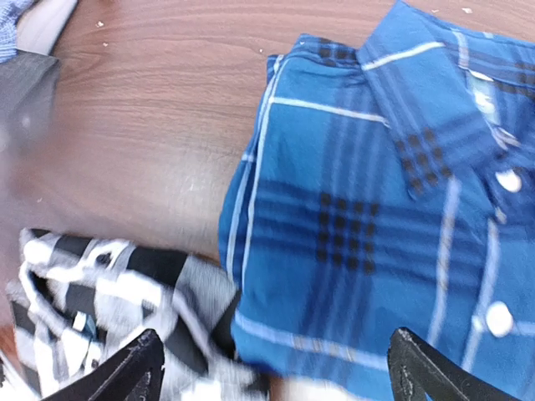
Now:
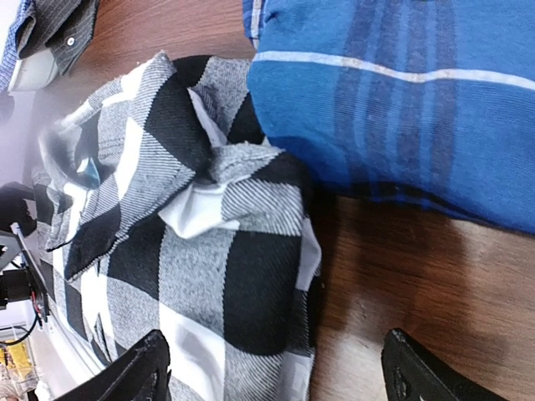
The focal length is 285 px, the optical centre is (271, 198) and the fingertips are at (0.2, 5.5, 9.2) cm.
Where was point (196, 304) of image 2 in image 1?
out of view
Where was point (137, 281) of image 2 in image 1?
out of view
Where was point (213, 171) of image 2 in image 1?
[208, 371]
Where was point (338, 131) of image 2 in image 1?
[288, 366]
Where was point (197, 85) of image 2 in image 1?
[178, 281]
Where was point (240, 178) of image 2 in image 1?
[229, 384]
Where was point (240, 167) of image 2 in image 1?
[228, 376]
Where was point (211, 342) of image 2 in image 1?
out of view
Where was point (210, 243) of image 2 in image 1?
out of view
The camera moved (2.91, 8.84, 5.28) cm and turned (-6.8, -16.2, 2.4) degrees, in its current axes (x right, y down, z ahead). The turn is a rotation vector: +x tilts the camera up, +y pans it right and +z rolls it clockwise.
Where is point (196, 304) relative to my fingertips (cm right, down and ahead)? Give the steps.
In image 1: out of view, so can't triangulate
Depth: about 9.0 cm
Right of the camera: about -2.6 cm
Down from the camera: about 3.6 cm
Offset = (right, down, depth) - fingertips = (-2.6, 3.6, 9.0) - (0.2, 5.5, 9.2) = (-2.8, -1.9, -0.2) cm
Between the fingers? no
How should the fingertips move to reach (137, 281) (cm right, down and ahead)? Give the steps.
In image 1: out of view, so can't triangulate
Depth: about 10.7 cm
Right of the camera: about -5.6 cm
Down from the camera: about 3.5 cm
Offset = (right, down, depth) - fingertips = (-5.6, 3.5, 10.7) - (0.2, 5.5, 9.2) = (-5.8, -2.0, 1.5) cm
Between the fingers? no
